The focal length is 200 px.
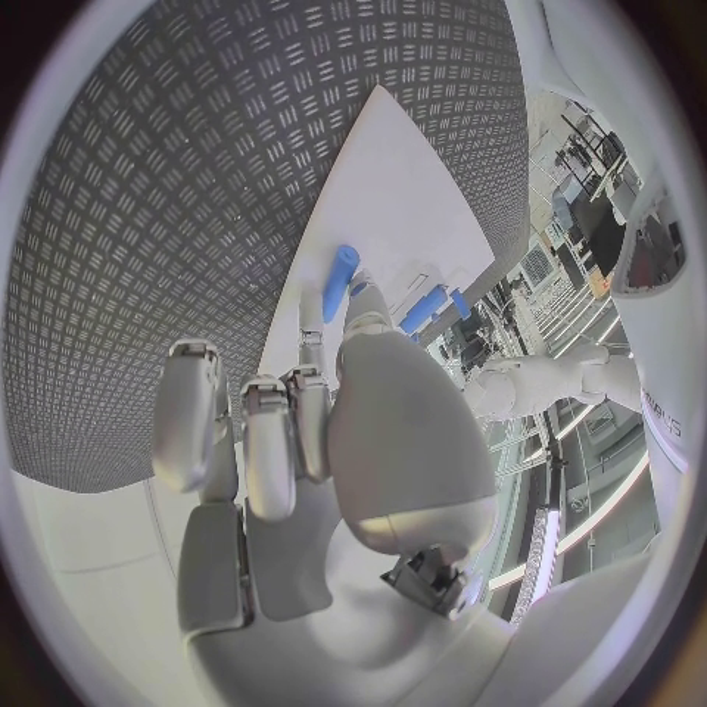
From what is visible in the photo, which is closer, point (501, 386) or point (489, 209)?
point (489, 209)

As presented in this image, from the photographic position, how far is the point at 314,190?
8.3 cm

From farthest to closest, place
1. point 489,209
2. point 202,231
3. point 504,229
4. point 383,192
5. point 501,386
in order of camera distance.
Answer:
point 501,386, point 504,229, point 489,209, point 383,192, point 202,231

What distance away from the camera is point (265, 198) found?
0.07m

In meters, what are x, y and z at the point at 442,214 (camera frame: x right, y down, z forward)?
(0.078, -0.091, 0.136)

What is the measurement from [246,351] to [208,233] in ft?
0.33

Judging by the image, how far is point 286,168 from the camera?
69 millimetres

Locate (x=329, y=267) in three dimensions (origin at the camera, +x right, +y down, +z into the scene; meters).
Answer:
(-0.012, -0.046, 0.126)

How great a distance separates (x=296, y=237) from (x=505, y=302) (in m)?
0.93

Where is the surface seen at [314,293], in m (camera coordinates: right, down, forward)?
(-0.023, -0.033, 0.134)

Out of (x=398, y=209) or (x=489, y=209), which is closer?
(x=398, y=209)

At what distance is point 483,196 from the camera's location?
0.14 metres

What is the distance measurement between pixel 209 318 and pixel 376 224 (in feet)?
0.38

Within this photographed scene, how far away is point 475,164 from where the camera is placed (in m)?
0.11

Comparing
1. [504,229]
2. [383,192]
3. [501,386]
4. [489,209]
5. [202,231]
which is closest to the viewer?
[202,231]

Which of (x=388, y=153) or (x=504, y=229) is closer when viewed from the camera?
(x=388, y=153)

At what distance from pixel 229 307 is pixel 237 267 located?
27 millimetres

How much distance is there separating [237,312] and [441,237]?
7.04 inches

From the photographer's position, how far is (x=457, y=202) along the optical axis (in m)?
0.13

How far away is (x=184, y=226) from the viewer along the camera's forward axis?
0.202 ft

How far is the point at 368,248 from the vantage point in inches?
5.13

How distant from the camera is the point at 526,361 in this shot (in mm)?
341

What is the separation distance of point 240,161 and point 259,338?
0.11 metres
